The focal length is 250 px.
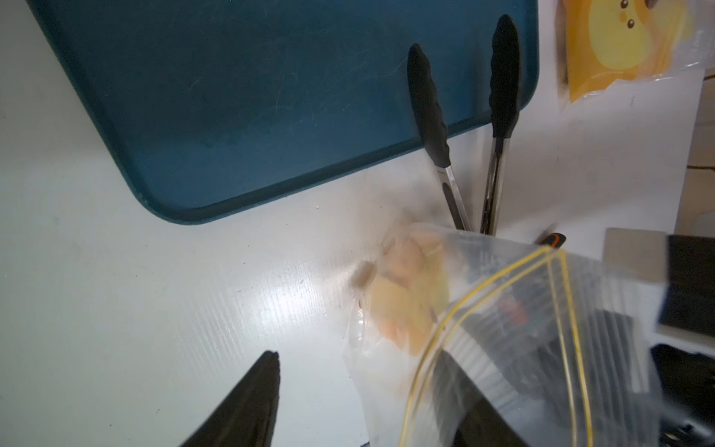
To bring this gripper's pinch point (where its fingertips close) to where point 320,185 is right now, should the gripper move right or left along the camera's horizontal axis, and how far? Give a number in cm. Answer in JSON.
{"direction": "left", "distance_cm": 3.2}

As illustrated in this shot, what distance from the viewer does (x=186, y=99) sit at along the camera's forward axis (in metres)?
0.18

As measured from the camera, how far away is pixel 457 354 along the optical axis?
0.18 m

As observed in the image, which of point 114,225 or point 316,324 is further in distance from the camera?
point 316,324

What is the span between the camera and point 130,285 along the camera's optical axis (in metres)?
0.19

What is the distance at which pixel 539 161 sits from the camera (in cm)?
30.3

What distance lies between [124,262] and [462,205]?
11.68 inches

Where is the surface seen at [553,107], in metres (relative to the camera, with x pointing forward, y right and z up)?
(0.293, 0.232, 0.127)

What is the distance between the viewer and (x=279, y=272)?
0.741 feet

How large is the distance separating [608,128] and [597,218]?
0.385 ft

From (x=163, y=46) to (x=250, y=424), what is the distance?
21.4 centimetres

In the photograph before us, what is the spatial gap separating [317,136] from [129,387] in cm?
24.9

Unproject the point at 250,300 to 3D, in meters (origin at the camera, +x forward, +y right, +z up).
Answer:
(0.223, -0.095, -0.065)

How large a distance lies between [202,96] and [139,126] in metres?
0.04

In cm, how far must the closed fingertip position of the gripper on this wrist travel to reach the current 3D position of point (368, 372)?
21.6

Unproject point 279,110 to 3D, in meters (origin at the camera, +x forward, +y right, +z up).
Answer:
(0.196, -0.061, 0.082)

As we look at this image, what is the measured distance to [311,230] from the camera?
0.746ft

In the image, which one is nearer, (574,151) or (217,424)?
(217,424)

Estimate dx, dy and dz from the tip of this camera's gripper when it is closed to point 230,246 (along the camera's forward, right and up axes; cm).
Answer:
(11.3, -10.5, 3.2)

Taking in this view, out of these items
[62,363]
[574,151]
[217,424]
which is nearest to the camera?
[217,424]

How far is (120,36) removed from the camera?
0.16 meters

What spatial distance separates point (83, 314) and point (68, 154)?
4.27 inches

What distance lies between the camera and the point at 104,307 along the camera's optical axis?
188 mm

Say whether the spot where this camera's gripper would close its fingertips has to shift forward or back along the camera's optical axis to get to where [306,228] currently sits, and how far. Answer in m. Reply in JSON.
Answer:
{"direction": "forward", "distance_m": 0.130}

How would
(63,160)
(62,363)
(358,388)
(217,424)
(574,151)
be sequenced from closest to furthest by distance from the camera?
(217,424) < (63,160) < (62,363) < (358,388) < (574,151)

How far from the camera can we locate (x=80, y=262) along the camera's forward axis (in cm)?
17.8

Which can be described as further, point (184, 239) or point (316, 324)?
point (316, 324)
